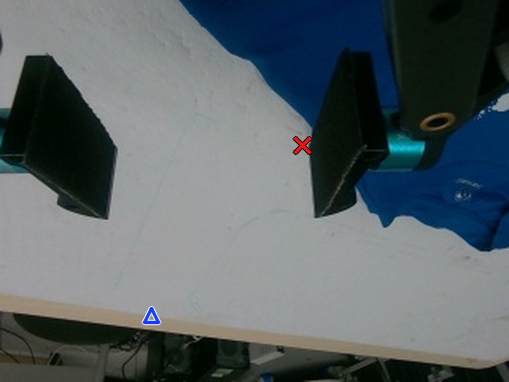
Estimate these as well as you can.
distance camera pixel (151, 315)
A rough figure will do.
Looks like 14 inches.

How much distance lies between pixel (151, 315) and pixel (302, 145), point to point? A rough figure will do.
About 10 inches apart.

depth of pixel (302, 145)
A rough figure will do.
9 inches.

